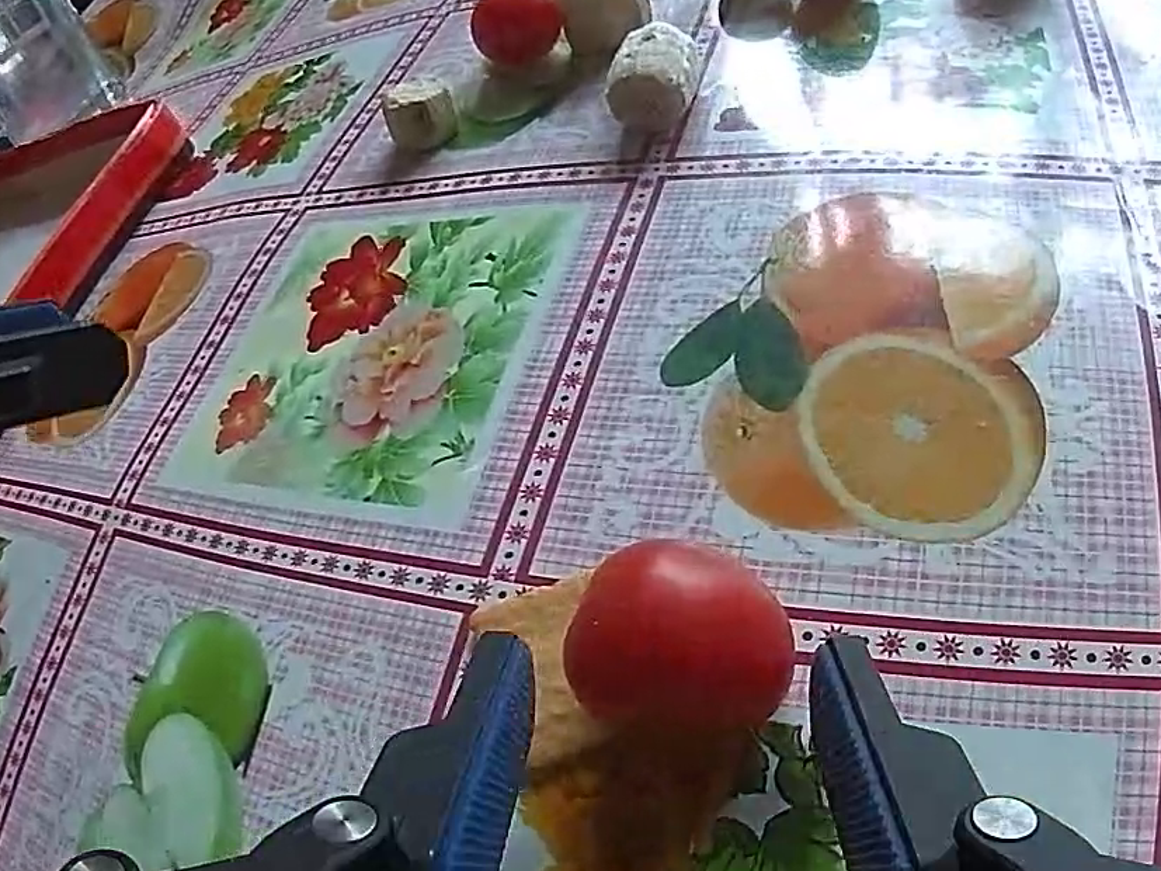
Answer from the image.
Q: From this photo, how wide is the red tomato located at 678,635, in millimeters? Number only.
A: 32
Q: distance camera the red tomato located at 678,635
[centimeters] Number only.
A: 11.5
